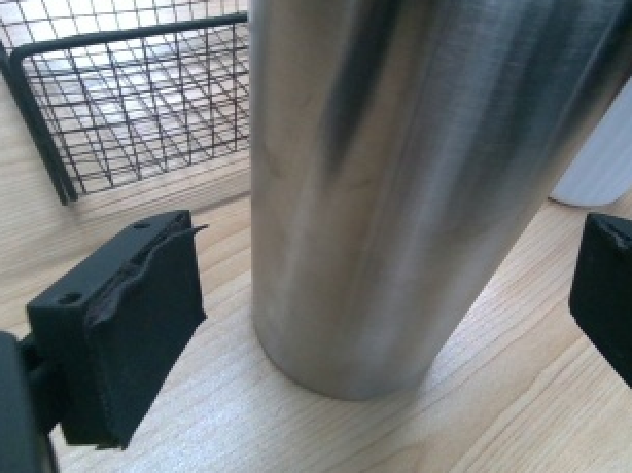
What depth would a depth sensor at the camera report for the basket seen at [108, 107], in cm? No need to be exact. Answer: 28cm.
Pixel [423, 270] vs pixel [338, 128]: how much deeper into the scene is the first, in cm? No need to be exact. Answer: 2cm.
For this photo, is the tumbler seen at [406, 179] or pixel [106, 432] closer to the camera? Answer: Pixel [106, 432].
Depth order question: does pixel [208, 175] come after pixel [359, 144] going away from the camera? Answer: Yes.
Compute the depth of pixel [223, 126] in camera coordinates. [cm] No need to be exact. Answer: 28cm.
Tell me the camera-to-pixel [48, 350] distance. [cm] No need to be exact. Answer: 7cm.
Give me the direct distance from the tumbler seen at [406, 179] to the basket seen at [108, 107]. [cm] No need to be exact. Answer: 25cm.
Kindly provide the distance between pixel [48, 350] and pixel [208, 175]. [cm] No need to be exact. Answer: 19cm.
